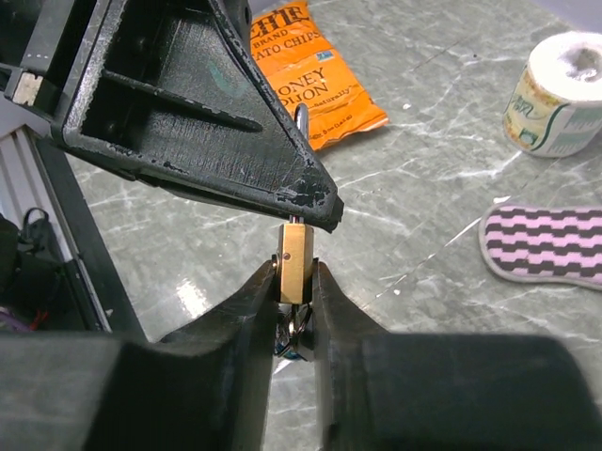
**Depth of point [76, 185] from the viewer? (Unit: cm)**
Point [76, 185] sits about 53.1 centimeters away.

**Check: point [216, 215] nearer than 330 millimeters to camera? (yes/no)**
no

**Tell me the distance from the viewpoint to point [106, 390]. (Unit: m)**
The depth is 0.031 meters.

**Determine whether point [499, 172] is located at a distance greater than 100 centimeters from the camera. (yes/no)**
no

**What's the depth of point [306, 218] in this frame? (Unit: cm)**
12.1 centimeters, roughly.

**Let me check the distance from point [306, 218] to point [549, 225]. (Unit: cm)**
Approximately 36.5 centimeters.

